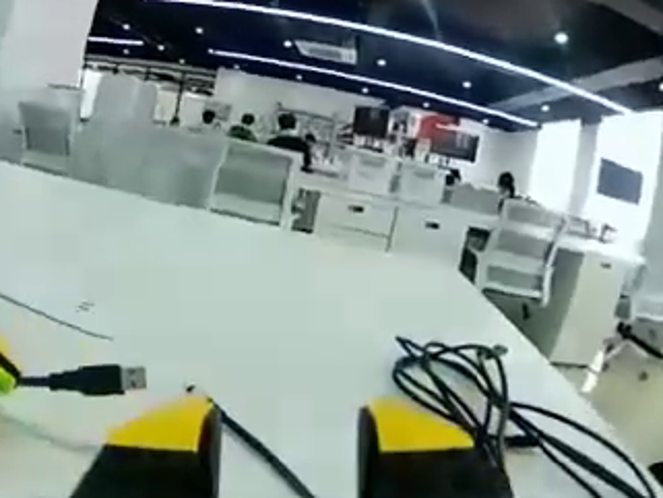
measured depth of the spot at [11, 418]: 7.2in.
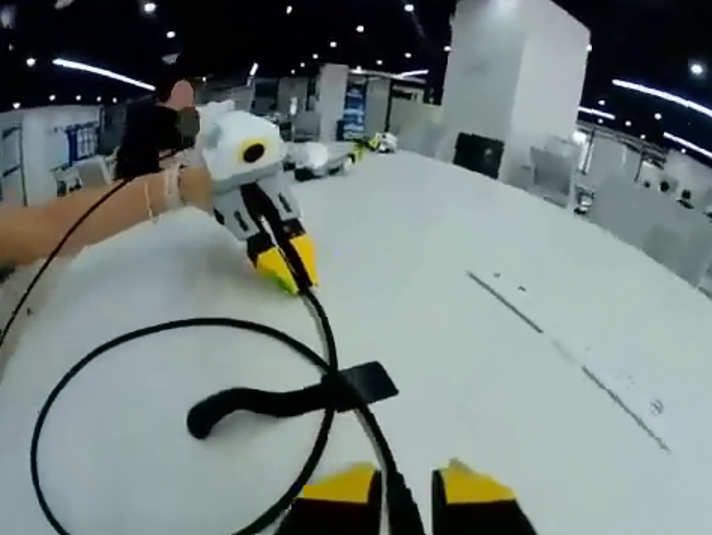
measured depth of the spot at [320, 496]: 2.8in.
